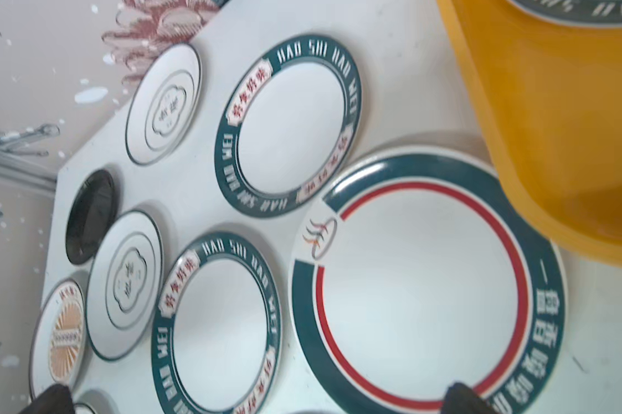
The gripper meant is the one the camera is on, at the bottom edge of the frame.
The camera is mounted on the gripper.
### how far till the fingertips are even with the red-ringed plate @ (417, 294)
5.3in

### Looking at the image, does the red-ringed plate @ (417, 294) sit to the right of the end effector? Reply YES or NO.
YES

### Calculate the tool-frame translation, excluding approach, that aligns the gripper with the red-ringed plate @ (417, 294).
4.4in to the right, 3.5in down

